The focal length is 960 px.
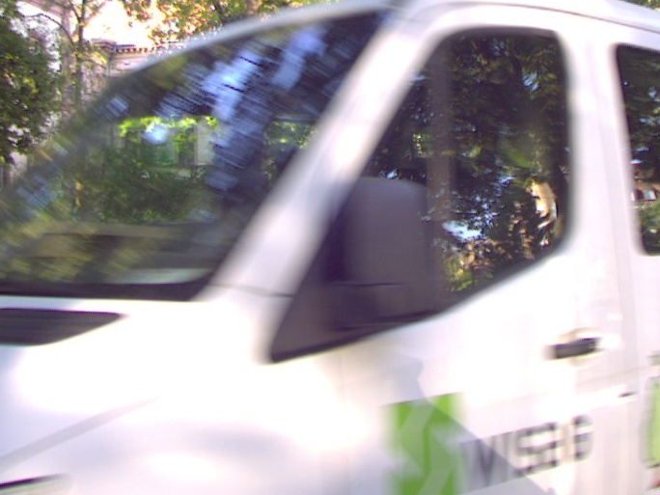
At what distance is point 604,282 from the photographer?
2.73 m

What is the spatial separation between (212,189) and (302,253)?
2.15m

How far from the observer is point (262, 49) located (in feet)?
8.55

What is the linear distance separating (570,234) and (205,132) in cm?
107

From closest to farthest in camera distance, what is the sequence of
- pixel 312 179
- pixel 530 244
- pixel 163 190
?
pixel 312 179 → pixel 163 190 → pixel 530 244

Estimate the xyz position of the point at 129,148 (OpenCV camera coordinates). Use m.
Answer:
(-0.53, -0.25, 2.51)

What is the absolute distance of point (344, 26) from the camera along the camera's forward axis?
2438 millimetres

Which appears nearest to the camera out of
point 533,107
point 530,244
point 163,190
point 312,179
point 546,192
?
point 312,179

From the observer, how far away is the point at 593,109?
2841 mm

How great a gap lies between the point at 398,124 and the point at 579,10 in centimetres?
95

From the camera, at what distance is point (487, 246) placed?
2725 millimetres

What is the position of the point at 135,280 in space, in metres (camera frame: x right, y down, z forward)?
(-0.42, 0.07, 2.05)

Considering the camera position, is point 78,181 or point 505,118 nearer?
point 78,181

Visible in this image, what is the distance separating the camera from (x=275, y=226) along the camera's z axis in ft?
6.64

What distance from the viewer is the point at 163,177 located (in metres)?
2.29

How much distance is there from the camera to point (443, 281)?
2474 mm

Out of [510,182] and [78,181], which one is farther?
[510,182]

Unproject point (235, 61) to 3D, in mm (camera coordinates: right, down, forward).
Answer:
(-257, -485, 2572)

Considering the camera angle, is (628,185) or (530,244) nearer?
(530,244)

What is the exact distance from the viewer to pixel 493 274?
242 centimetres

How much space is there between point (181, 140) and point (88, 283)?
2.86 ft

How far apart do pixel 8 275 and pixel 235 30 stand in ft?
3.11

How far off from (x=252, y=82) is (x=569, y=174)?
37.4 inches
